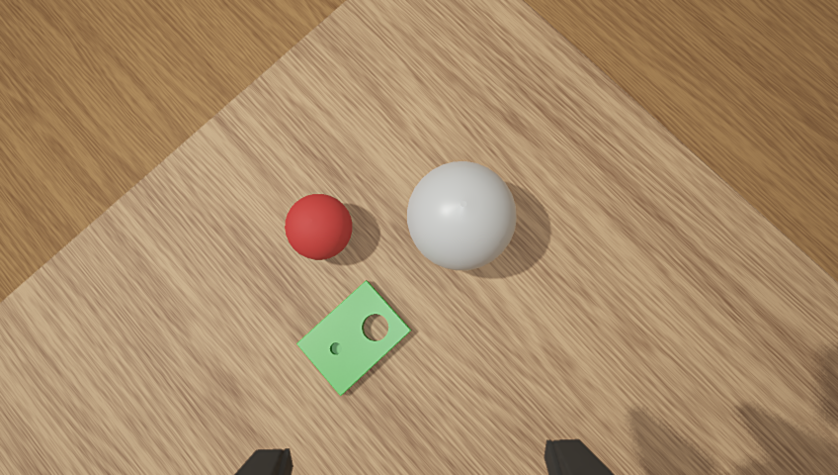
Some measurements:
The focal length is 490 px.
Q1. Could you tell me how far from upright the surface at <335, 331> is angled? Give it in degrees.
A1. ~90°

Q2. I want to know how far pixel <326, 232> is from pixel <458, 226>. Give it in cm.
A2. ~8.3 centimeters

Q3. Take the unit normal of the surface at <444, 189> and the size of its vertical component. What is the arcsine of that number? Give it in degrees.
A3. ~65°

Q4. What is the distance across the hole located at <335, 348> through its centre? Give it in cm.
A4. ~0.8 centimeters

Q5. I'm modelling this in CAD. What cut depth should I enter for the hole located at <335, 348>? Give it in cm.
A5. ~0.6 centimeters

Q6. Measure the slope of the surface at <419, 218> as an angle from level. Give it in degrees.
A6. ~51°

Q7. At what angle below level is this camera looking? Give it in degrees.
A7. ~80°

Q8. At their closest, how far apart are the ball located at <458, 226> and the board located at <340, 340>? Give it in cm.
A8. ~4.2 centimeters

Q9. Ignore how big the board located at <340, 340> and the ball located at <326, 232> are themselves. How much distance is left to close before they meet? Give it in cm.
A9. ~2.5 centimeters

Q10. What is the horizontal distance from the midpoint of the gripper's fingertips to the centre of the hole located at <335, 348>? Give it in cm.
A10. ~6.4 centimeters

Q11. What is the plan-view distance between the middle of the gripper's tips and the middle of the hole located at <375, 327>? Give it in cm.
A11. ~4.4 centimeters

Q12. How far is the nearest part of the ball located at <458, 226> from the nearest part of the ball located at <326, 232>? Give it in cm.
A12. ~3.7 centimeters

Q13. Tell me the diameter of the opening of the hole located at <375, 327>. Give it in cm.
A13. ~1.8 centimeters

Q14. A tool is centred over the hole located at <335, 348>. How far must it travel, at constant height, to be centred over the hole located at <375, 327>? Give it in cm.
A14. ~2.9 centimeters

